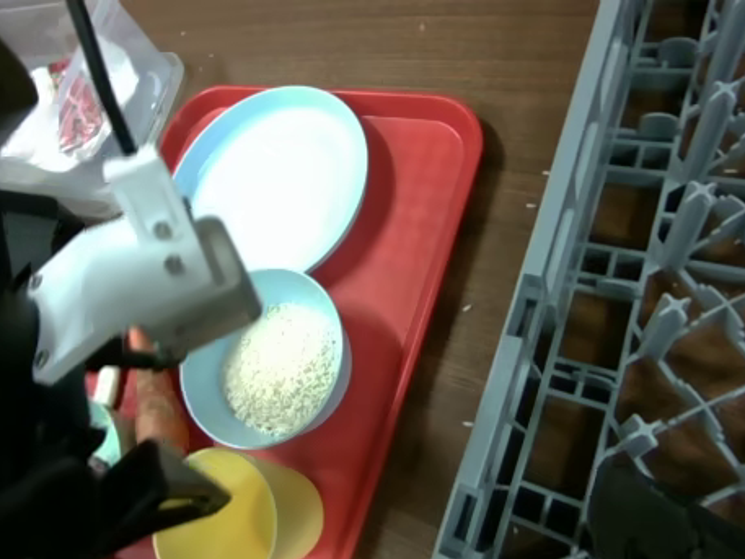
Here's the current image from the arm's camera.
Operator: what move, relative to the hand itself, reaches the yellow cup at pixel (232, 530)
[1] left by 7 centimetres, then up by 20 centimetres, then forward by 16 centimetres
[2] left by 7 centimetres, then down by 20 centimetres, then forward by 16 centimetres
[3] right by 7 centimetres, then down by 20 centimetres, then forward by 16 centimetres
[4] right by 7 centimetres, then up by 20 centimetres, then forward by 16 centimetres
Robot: [2]
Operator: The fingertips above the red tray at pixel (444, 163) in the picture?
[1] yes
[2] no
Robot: [2]
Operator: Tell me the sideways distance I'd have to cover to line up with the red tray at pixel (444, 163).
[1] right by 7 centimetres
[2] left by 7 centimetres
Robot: [1]
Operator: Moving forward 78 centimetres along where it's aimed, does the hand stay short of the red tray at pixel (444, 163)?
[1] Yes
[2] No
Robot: [2]
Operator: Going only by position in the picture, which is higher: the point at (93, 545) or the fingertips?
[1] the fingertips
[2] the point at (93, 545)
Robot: [1]
